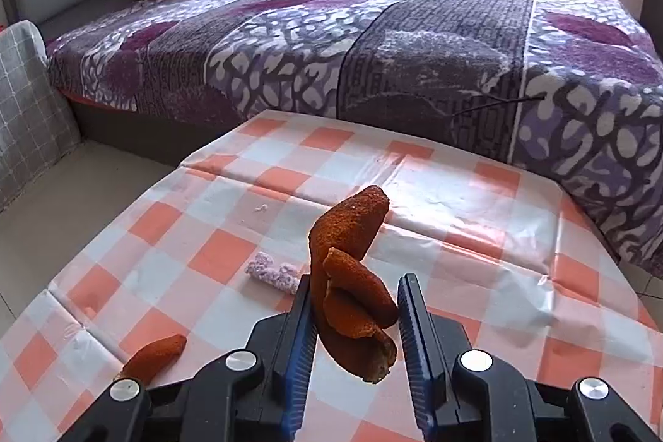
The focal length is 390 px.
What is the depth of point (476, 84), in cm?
48.5
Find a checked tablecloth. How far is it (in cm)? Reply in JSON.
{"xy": [493, 230], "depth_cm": 37.1}
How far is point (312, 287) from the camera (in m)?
0.107
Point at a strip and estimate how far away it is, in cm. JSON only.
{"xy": [272, 271], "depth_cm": 34.4}
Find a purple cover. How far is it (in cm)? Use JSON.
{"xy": [398, 53], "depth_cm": 53.1}
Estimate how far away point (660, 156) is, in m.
0.384
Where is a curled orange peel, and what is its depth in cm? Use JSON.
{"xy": [348, 242], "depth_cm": 11.2}
